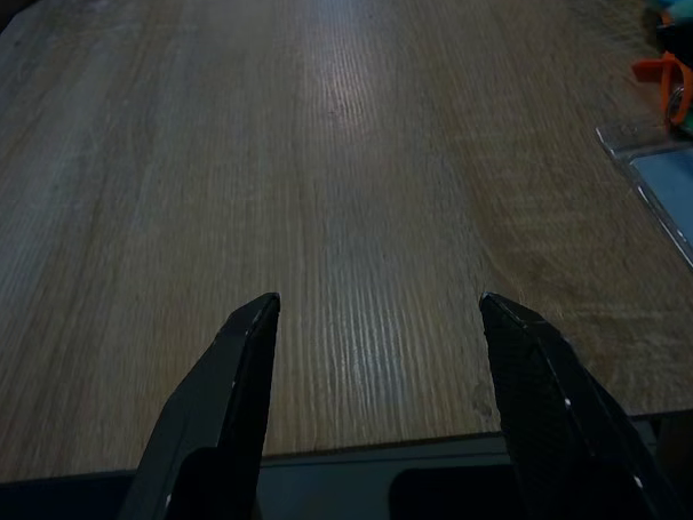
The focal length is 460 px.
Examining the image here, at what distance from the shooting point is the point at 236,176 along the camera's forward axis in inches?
9.63

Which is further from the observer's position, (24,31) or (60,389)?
(24,31)

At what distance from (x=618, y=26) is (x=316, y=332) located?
0.26m

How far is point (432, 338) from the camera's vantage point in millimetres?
175

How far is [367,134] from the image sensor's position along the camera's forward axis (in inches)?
9.80

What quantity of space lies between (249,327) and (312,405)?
3.48 inches

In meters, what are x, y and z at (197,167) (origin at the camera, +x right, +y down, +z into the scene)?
(-0.083, -0.052, 0.254)

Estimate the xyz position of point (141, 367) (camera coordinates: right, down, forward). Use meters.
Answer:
(-0.082, 0.043, 0.182)

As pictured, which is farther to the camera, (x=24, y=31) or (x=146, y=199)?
(x=24, y=31)

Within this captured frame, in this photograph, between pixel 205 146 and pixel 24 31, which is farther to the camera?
pixel 24 31

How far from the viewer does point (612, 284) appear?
0.17m

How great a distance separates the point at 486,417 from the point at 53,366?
173 millimetres

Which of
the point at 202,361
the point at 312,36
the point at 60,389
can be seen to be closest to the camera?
the point at 202,361

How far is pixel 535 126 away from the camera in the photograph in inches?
9.10

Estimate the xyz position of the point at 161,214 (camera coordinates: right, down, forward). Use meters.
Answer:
(-0.096, -0.024, 0.236)

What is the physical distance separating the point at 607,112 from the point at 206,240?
0.21m

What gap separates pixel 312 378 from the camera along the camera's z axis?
17.2 centimetres

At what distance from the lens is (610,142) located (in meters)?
0.22

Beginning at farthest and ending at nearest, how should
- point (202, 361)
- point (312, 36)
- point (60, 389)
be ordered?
point (312, 36) → point (60, 389) → point (202, 361)

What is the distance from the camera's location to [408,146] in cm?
23.9

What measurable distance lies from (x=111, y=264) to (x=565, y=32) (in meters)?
0.29

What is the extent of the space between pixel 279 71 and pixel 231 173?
94 mm

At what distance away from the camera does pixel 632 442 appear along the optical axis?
0.07 m
